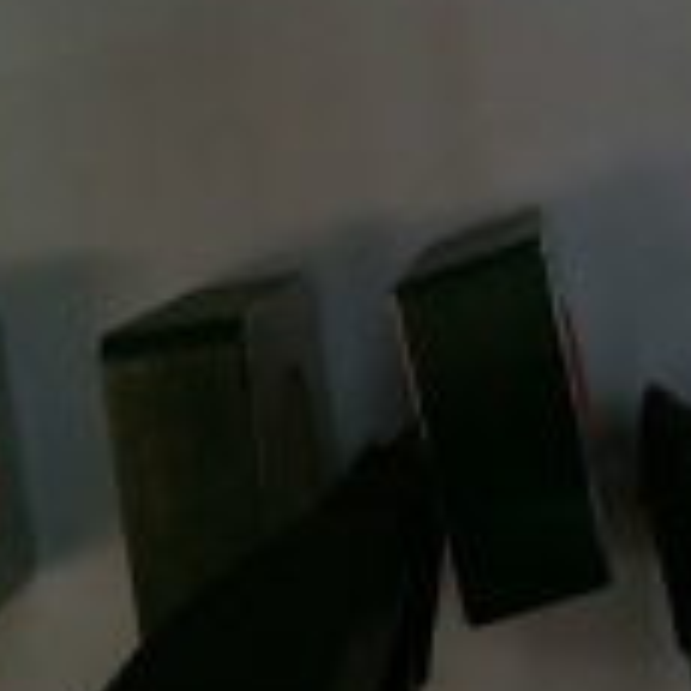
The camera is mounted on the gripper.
<question>how far the surface at column 201, row 531 from the surface at column 459, row 513</question>
<answer>Approximately 34 mm.</answer>
<question>Please identify which of the surface at column 417, row 195 and the surface at column 459, row 513 is nearest the camera.</question>
<answer>The surface at column 459, row 513.</answer>
<question>What's the distance from my viewpoint to the surface at column 597, row 117?</question>
<answer>Approximately 147 mm.</answer>
<question>Tell me if the surface at column 99, row 471 is beyond 100 mm from the camera. Return a boolean.</question>
<answer>True</answer>
<question>i need the depth for the surface at column 201, row 531</question>
<answer>Approximately 128 mm.</answer>
<question>How much distance separates the camera from the surface at column 195, row 663?</question>
<answer>Approximately 85 mm.</answer>
<question>The surface at column 315, row 429 is how far from the camera?</question>
<answer>Approximately 148 mm.</answer>
